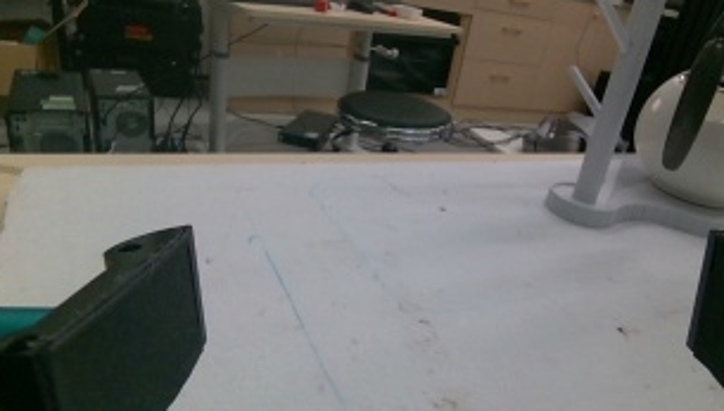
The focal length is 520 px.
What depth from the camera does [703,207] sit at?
44.0 cm

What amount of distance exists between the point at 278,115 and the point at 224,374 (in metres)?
2.416

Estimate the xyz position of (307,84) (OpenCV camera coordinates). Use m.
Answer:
(-0.261, -0.586, 2.545)

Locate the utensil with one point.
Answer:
(689, 103)

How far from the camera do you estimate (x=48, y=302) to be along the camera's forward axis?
0.781 ft

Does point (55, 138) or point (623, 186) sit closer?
point (623, 186)

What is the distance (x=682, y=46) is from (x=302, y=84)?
1.614 metres

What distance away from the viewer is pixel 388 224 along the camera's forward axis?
0.357m

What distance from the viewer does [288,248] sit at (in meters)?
0.310

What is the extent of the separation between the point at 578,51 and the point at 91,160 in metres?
3.342

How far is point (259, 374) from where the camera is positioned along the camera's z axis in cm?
21.4

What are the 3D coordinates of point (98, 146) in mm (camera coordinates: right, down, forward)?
(-745, -167, 1511)

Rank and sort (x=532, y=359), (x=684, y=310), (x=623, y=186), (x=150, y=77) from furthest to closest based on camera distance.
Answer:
1. (x=150, y=77)
2. (x=623, y=186)
3. (x=684, y=310)
4. (x=532, y=359)

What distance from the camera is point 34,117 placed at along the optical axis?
51.24 inches

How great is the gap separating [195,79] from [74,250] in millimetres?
2483

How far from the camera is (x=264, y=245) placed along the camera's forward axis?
12.15 inches

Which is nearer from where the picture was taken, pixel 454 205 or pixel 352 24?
pixel 454 205

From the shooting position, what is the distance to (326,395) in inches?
8.19
